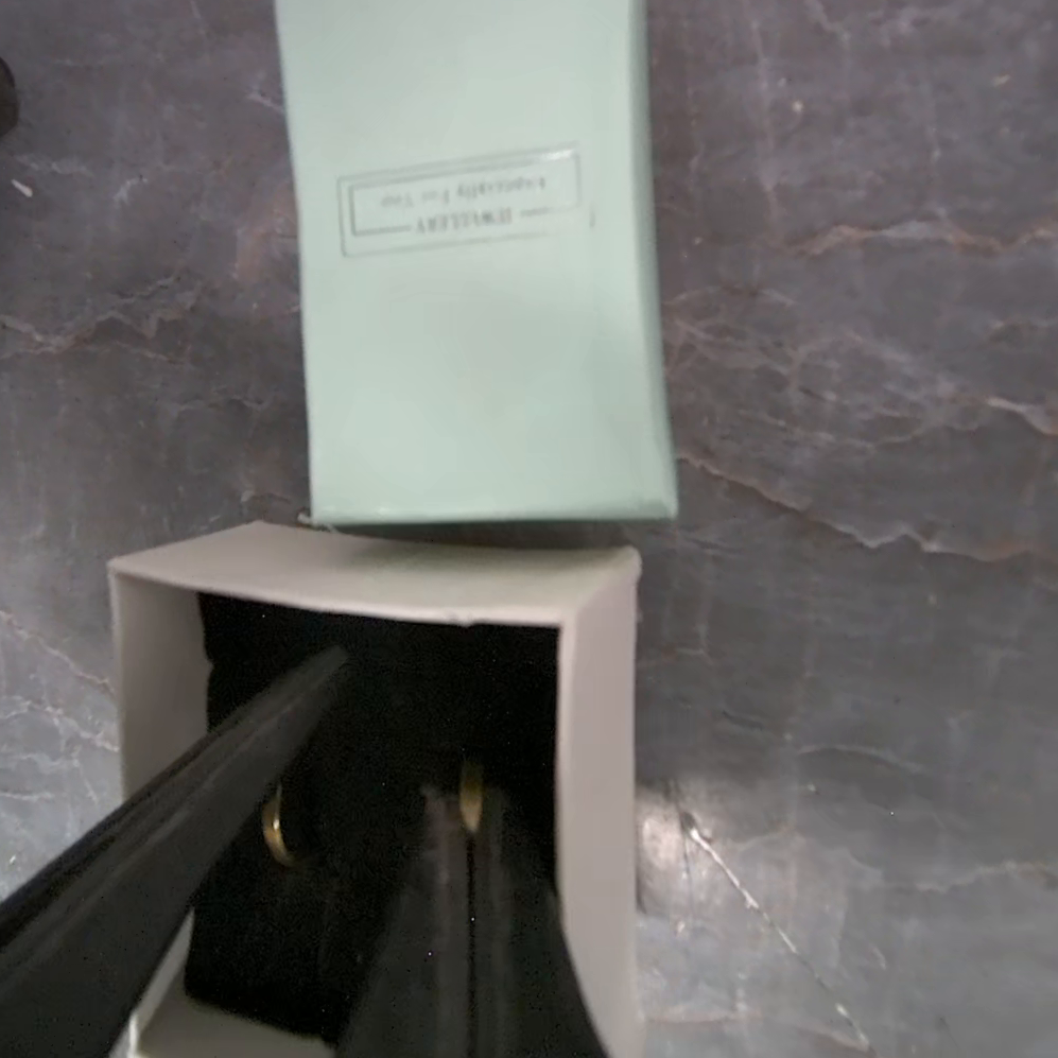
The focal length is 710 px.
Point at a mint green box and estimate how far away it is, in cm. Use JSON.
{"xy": [460, 2], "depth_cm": 9.1}
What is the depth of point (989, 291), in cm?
10.4
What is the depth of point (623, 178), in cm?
8.7
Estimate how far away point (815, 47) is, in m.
0.108
